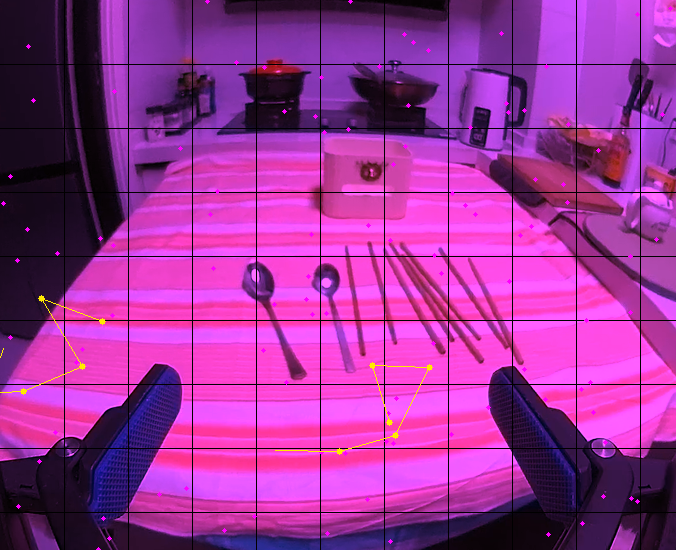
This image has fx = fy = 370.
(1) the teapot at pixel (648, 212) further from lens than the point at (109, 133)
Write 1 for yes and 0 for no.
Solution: 0
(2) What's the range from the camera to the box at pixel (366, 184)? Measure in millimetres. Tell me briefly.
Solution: Estimated at 648 mm.
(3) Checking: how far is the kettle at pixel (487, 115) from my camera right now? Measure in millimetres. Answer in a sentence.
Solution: I'd say 938 mm.
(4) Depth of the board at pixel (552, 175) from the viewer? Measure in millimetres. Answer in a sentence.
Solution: I'd say 768 mm.
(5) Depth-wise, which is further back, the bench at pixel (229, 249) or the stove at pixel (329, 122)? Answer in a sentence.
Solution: The stove is farther.
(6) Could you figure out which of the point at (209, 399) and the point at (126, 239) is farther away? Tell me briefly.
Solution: The point at (126, 239), by depth.
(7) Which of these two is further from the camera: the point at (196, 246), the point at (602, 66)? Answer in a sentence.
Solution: The point at (602, 66) lies farther out.
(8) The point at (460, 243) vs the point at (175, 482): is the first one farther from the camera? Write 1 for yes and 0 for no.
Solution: 1
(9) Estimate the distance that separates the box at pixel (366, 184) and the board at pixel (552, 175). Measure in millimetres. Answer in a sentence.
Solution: It comes to 498 mm.
